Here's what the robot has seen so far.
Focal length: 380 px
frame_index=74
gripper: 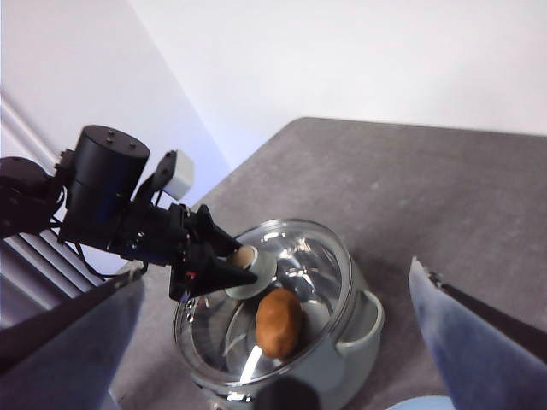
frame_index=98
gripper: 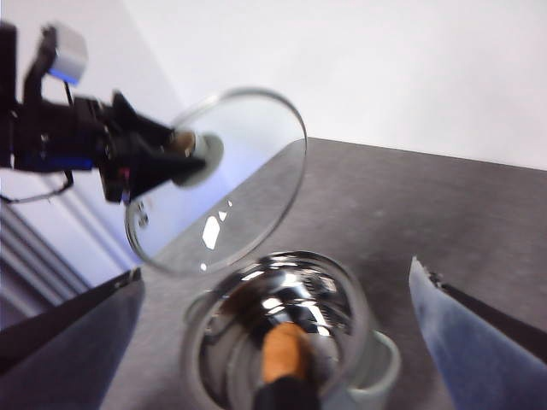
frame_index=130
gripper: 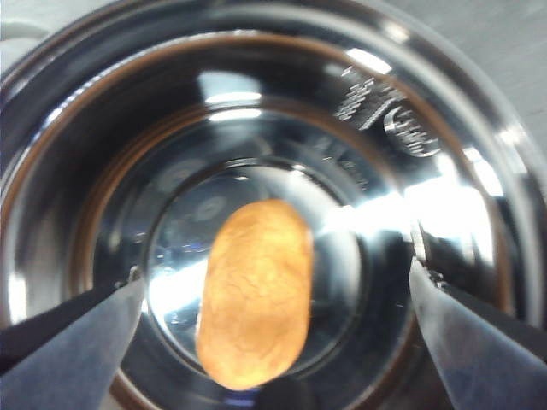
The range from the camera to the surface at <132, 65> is 0.16 m.
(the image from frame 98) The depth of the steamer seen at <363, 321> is 0.41 m.
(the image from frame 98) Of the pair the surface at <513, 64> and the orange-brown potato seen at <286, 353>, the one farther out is the surface at <513, 64>.
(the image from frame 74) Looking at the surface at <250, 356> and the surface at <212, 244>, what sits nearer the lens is the surface at <250, 356>.
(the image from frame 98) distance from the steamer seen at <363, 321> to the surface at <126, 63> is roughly 1.22 m
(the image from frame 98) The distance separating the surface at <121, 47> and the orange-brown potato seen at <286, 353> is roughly 1.18 m.
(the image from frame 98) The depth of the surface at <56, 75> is 0.35 m.
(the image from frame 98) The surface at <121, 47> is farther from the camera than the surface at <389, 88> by 0.46 m.
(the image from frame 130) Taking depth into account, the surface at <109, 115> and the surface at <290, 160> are 0.10 m apart.
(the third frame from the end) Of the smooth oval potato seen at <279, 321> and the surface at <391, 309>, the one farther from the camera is the surface at <391, 309>.
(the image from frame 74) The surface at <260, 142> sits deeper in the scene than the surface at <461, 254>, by 0.82 m.
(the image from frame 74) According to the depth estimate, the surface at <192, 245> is 0.42 m from the camera.
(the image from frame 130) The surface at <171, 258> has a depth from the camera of 0.23 m.
